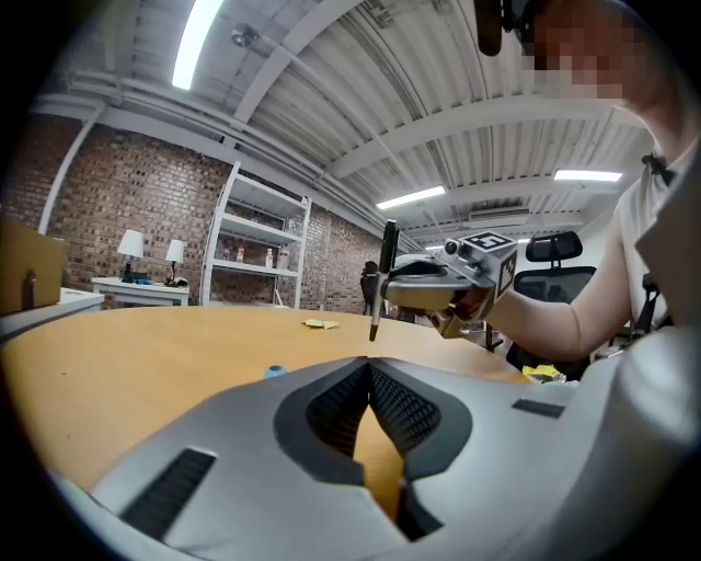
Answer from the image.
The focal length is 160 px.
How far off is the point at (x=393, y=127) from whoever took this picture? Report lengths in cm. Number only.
168.2
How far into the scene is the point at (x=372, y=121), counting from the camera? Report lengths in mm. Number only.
1614
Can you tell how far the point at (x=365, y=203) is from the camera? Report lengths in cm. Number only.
292.9
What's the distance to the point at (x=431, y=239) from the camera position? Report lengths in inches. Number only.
191.3
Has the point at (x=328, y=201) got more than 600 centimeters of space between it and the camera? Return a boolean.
false
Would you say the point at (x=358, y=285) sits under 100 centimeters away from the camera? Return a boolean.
false
